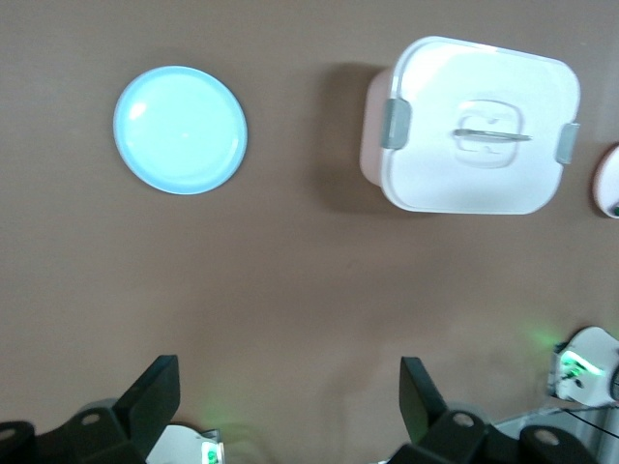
For pixel [380, 366] and pixel [292, 170], whose distance to the camera is larger?
pixel [380, 366]
quick q: pixel [209, 113] farther from cam than pixel [487, 405]? True or false?
false
Which is closer: pixel [475, 375], pixel [489, 17]?
pixel [489, 17]
Guess how far pixel [290, 201] is from the lens. A rough figure will do. Spell it out.
sixty-five centimetres
how far is it pixel [487, 405] to pixel [489, 17]
A rough figure will do. Spell it out.
eighty-eight centimetres
What's the length of the vector from pixel [209, 113] to pixel [380, 366]? A rough figure will do. Spell it out.
sixty-one centimetres
